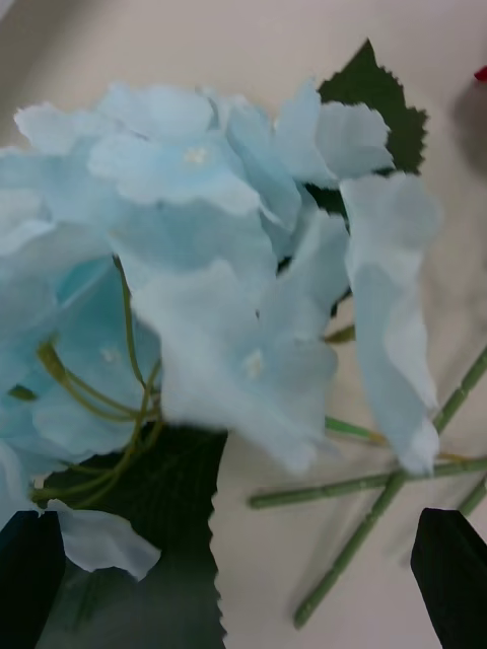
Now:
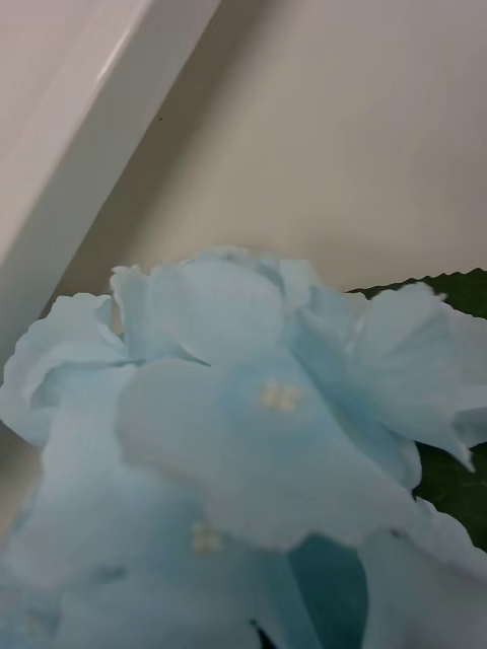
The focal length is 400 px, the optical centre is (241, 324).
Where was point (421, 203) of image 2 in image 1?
[323, 56]
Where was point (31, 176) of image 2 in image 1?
out of view
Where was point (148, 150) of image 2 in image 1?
out of view
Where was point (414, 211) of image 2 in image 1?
[317, 62]
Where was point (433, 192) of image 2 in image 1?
[334, 49]
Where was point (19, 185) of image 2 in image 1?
out of view
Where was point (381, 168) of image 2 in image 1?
[299, 18]
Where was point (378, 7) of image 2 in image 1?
out of view
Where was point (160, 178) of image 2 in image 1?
out of view
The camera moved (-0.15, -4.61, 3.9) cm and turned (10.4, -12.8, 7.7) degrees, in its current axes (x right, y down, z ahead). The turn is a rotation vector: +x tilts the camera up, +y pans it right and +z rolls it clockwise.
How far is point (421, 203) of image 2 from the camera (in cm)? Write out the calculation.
Same point in image 1: (323, 56)
Lens distortion: too large to triangulate
Depth by eye ≈ 13.0 cm
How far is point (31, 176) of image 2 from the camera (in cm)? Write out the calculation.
Same point in image 1: out of view, so can't triangulate
Depth by eye ≈ 9.7 cm
